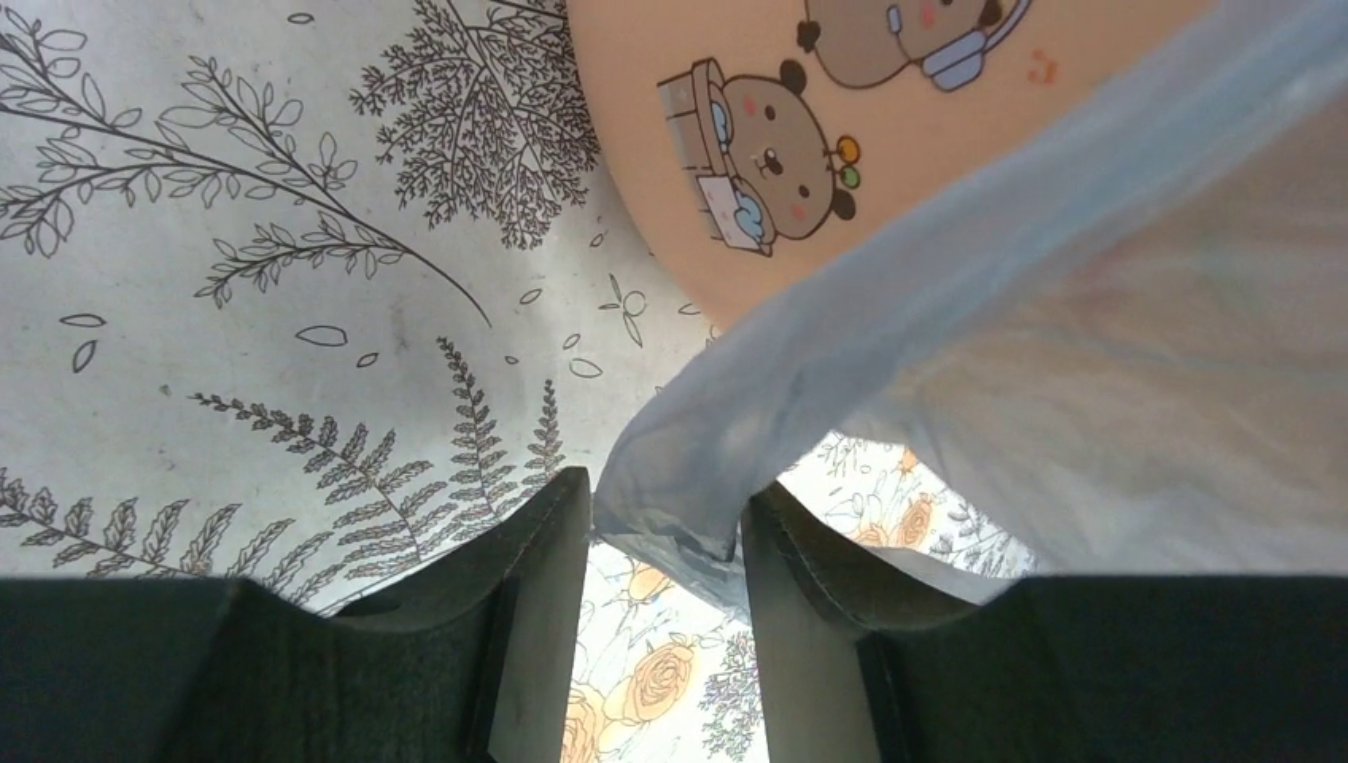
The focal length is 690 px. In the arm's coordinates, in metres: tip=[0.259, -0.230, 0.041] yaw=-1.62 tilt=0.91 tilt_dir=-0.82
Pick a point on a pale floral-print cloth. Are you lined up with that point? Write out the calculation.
Pale floral-print cloth: pixel (348, 321)
Going straight down, the gripper lands at: (667, 474)
Error right in the image ≈ -0.053 m
Error up in the image ≈ 0.035 m
Image right, in the arm's axes = (cos(yaw), sin(yaw)) = (cos(-1.62), sin(-1.62)) = (-0.049, -0.999)
Image up, in the arm's axes = (-sin(yaw), cos(yaw)) = (0.999, -0.049)
Move = error right × image right + error up × image up = -0.053 × (-0.049, -0.999) + 0.035 × (0.999, -0.049) = (0.038, 0.051) m
Goal = tip + move = (0.259, -0.230) + (0.038, 0.051) = (0.297, -0.179) m
Distance to move = √(0.038² + 0.051²) = 0.064 m
Lined up (within 0.02 m)? 0.064 ≥ 0.02, so no
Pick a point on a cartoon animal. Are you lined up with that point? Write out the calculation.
Cartoon animal: pixel (774, 182)
Going straight down, the gripper lands at: (667, 474)
Error right in the image ≈ 0.007 m
Error up in the image ≈ 0.060 m
Image right, in the arm's axes = (cos(yaw), sin(yaw)) = (cos(-1.62), sin(-1.62)) = (-0.049, -0.999)
Image up, in the arm's axes = (-sin(yaw), cos(yaw)) = (0.999, -0.049)
Move = error right × image right + error up × image up = 0.007 × (-0.049, -0.999) + 0.060 × (0.999, -0.049) = (0.060, -0.010) m
Goal = tip + move = (0.259, -0.230) + (0.060, -0.010) = (0.319, -0.240) m
Distance to move = √(0.060² + (-0.010)²) = 0.061 m
Lined up (within 0.02 m)? 0.061 ≥ 0.02, so no
